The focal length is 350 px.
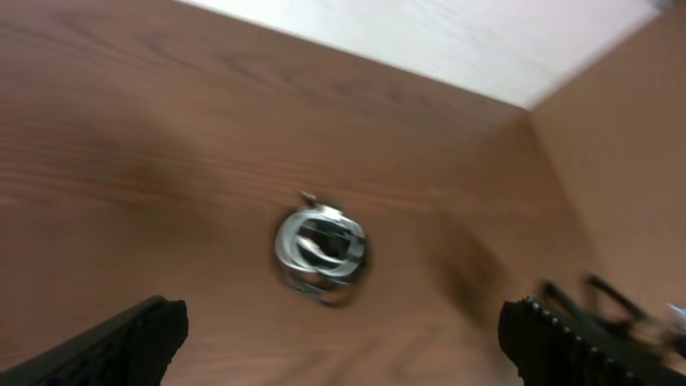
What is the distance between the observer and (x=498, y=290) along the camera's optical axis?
614 millimetres

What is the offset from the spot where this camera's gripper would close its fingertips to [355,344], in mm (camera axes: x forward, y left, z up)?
(335, -13, -153)

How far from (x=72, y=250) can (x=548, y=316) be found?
0.39 metres

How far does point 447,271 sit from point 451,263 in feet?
0.07

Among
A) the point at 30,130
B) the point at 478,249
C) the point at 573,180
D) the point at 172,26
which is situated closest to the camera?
the point at 30,130

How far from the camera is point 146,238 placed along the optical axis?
1.188 feet

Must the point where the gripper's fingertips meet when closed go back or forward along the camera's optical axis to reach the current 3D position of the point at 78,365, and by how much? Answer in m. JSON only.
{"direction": "back", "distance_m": 0.036}

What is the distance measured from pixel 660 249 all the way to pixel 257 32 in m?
0.96

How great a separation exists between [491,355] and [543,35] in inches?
26.92

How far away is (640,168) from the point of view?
808 mm

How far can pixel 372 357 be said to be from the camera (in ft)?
1.42

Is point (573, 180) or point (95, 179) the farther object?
point (573, 180)

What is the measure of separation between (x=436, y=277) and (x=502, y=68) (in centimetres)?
58.1

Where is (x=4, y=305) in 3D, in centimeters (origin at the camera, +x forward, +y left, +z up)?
(28.6, 28.2, -9.2)

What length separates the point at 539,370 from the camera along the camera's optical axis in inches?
3.15

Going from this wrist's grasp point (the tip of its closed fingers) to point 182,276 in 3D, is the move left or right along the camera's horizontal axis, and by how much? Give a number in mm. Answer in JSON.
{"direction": "left", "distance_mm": 171}

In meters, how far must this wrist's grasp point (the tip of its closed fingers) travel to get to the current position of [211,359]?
0.31

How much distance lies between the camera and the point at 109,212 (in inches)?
13.98

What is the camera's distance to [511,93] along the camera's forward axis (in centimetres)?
96.0

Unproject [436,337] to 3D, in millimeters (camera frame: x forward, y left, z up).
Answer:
(499, -131, -207)

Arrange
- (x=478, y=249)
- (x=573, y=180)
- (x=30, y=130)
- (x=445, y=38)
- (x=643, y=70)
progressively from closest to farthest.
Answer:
(x=30, y=130)
(x=478, y=249)
(x=445, y=38)
(x=643, y=70)
(x=573, y=180)

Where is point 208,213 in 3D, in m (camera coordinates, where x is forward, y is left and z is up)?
(0.408, 0.161, -0.024)

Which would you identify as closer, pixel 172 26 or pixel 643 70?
pixel 172 26

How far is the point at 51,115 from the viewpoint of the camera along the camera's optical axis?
0.37 meters

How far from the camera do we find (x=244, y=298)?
15.22 inches

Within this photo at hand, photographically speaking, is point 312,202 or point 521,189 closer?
point 312,202

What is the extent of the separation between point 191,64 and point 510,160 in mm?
729
